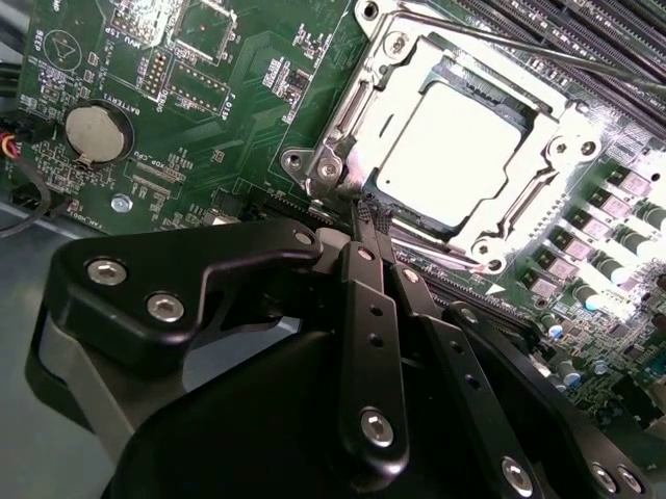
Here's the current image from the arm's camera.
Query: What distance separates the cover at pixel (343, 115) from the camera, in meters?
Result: 0.141
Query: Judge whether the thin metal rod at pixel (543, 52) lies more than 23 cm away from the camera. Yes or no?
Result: no
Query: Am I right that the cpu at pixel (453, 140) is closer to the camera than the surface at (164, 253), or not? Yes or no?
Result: no
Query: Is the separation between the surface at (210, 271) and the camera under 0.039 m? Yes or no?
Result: no
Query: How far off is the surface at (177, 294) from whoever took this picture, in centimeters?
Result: 7.6
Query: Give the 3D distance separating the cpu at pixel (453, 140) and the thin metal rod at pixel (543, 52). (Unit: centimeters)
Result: 4.0
